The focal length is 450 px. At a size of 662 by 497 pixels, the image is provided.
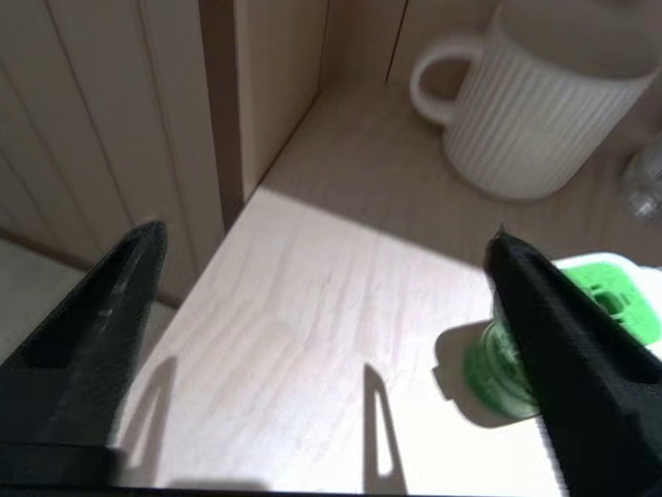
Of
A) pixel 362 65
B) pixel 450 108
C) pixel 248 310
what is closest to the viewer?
pixel 248 310

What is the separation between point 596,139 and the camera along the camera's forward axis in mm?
274

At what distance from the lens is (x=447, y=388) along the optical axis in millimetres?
234

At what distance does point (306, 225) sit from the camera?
28.3 cm

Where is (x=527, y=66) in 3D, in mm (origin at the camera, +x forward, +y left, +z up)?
(242, -101, 94)

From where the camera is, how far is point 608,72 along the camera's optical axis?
24.1cm

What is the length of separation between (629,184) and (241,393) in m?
0.29

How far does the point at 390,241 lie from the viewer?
283 mm

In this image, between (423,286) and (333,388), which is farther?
(423,286)

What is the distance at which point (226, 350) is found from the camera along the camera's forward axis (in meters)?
0.23

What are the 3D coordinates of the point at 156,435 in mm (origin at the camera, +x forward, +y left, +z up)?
(202, 82, -88)

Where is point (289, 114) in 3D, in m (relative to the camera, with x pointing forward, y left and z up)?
(0.305, 0.029, 0.091)

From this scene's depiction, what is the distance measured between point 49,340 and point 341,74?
1.106 ft

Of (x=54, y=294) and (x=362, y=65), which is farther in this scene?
(x=54, y=294)

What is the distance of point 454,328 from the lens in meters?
0.25

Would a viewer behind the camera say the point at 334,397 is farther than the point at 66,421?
Yes

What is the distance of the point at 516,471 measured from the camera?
0.21m

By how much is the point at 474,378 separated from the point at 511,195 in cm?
13.3

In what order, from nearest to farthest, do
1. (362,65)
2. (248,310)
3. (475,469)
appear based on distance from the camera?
(475,469) → (248,310) → (362,65)

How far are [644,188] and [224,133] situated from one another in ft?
0.88

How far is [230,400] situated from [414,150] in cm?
21.6

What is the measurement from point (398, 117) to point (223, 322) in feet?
0.69

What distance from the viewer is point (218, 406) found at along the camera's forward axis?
213 mm
